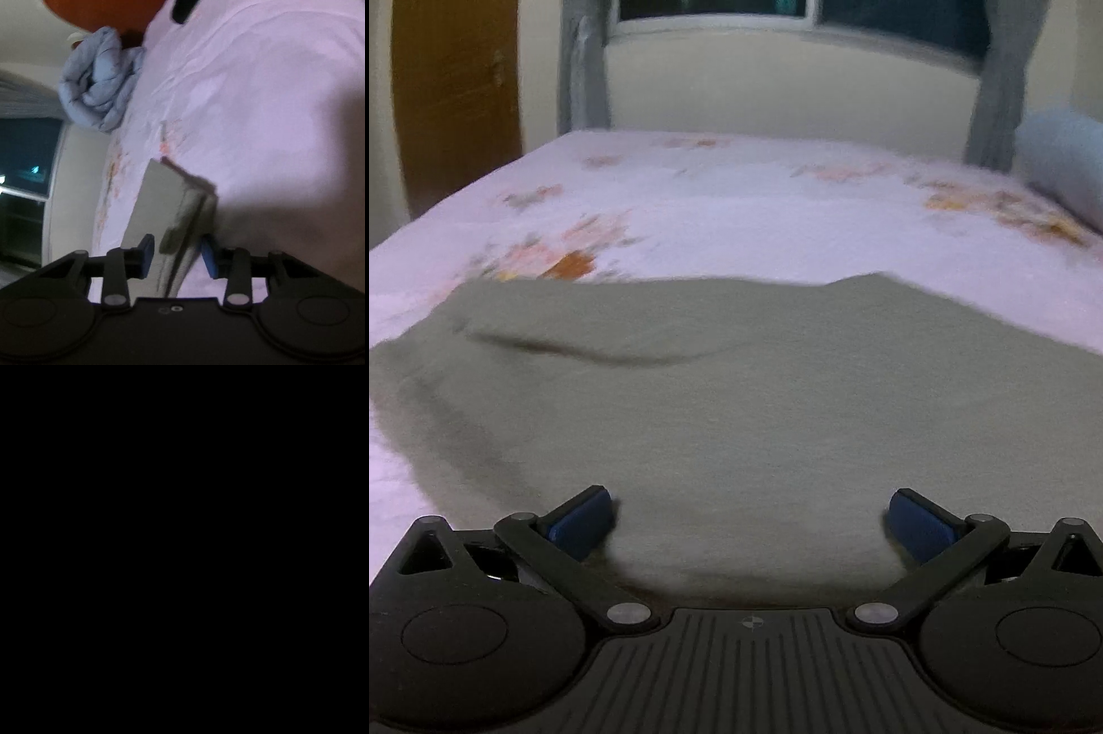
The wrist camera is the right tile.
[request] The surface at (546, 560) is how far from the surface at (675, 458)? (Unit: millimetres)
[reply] ~110 mm.
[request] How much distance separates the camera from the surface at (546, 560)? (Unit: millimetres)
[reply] ~75 mm.
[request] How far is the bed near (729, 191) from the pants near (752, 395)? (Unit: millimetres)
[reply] ~430 mm.
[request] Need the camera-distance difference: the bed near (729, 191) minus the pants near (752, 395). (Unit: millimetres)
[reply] ~341 mm.
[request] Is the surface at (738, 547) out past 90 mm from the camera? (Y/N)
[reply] Y.
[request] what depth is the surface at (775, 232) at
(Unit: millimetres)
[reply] ~431 mm.
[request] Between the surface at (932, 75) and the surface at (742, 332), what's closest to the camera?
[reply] The surface at (742, 332).
